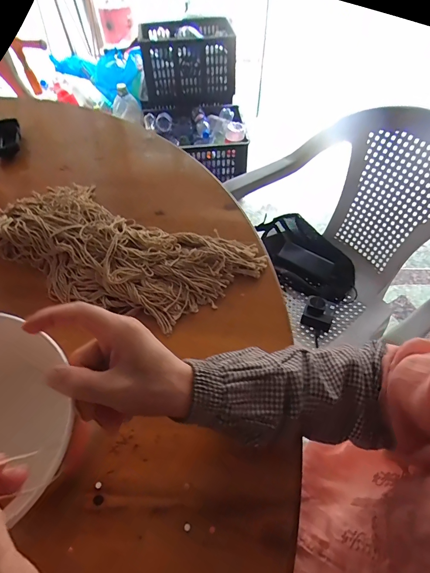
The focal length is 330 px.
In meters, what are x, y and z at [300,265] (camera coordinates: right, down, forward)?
(0.241, -0.058, 0.944)

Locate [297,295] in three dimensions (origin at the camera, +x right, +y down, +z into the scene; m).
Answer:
(0.225, 0.023, 0.918)

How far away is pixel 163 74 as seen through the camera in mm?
1511

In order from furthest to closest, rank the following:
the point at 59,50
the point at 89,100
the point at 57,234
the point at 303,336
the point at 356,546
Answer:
the point at 59,50 → the point at 89,100 → the point at 303,336 → the point at 57,234 → the point at 356,546

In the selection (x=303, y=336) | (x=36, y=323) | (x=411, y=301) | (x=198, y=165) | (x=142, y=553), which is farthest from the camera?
(x=411, y=301)

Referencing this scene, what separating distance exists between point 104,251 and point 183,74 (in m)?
1.37

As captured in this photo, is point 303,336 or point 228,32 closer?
point 303,336

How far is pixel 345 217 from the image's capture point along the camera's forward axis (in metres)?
0.93

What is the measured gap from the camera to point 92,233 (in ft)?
1.55

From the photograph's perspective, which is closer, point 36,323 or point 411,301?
point 36,323

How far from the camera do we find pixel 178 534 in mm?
316

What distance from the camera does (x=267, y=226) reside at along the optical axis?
976 millimetres

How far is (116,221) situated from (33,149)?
337 mm

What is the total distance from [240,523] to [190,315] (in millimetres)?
233

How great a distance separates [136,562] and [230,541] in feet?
0.29

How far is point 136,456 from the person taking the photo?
351 millimetres

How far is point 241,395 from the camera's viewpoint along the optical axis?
0.28m

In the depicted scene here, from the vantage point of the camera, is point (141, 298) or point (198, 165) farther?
point (198, 165)

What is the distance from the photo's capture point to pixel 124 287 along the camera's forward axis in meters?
0.44

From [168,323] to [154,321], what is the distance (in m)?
0.02

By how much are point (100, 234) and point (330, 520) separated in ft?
1.53

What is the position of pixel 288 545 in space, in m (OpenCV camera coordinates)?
(0.066, 0.236, 0.304)

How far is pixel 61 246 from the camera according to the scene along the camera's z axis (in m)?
0.46
